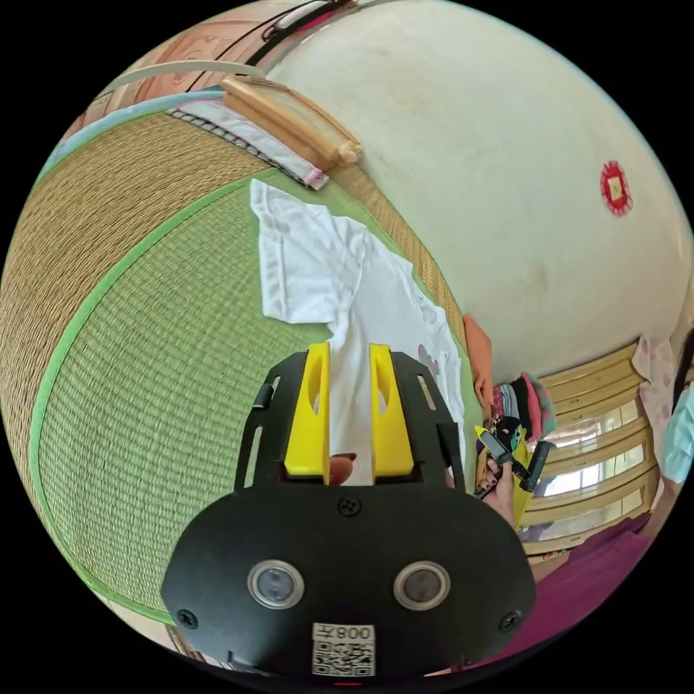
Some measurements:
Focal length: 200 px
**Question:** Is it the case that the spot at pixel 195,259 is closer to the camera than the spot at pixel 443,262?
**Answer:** yes

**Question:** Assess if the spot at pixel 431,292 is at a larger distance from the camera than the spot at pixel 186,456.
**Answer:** yes

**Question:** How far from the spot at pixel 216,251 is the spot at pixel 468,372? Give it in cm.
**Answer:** 91.2

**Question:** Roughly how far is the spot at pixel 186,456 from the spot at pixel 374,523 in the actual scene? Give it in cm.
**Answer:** 15.3

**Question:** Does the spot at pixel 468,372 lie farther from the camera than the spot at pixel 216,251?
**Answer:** yes

